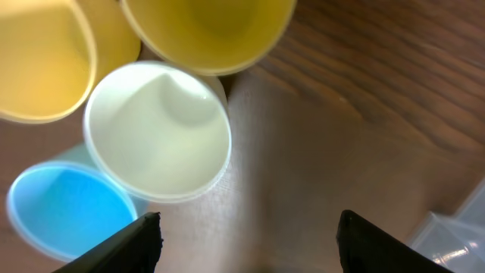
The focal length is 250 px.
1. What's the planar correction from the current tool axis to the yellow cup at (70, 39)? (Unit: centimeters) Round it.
13 cm left, 6 cm up
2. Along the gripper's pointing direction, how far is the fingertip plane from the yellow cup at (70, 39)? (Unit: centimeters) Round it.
12 cm
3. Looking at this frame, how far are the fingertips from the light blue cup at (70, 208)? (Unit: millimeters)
154 mm
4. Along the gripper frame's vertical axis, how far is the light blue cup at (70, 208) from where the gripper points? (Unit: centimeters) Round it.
5 cm down
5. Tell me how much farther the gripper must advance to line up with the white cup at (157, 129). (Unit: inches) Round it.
4 in
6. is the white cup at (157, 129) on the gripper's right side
no
